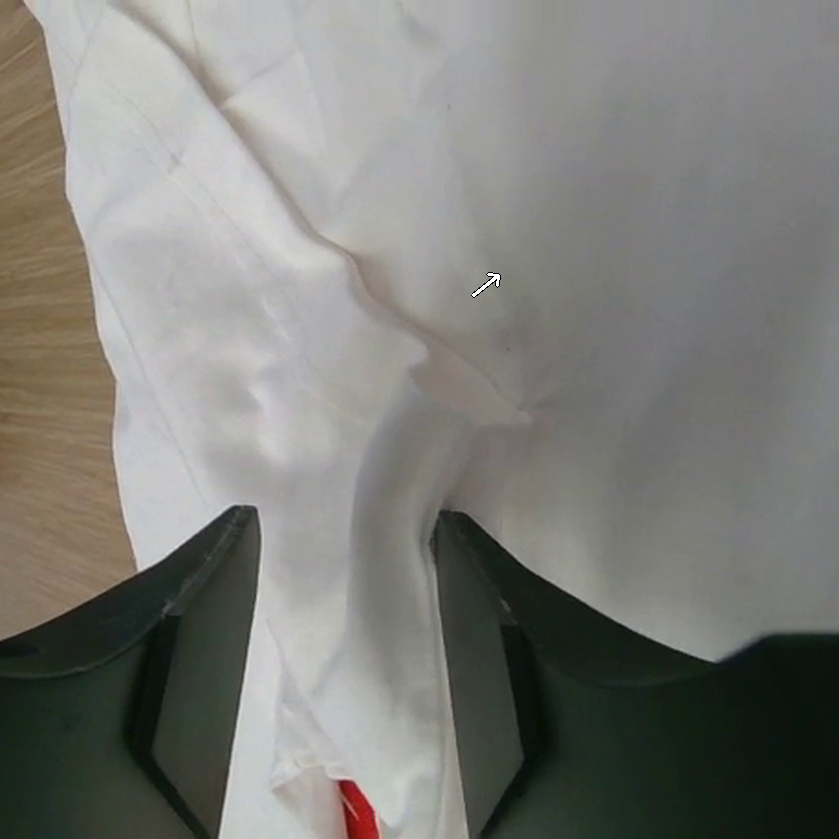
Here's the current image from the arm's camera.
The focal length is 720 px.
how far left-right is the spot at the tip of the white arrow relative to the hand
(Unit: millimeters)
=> right 32mm
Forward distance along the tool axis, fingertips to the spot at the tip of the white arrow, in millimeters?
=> 39mm
